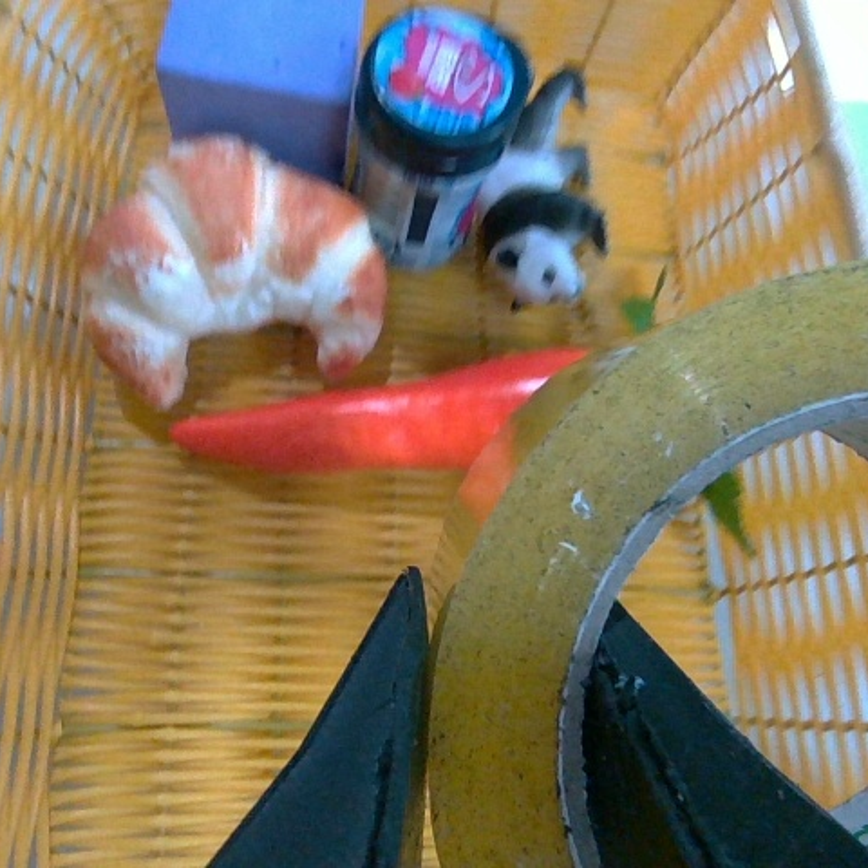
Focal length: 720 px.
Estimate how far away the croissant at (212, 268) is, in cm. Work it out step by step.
Actual span ≈ 9.5 cm
Edges: (81, 291), (373, 240)
Span in pixels = √((373 − 81)² + (291 − 240)²) = 296 px
Distance from the camera = focal length × actual span ÷ span in pixels = 720 × 9.5 ÷ 296 = 23.1 cm
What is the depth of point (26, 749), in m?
0.211
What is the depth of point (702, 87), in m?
0.297
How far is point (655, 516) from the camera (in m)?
0.079
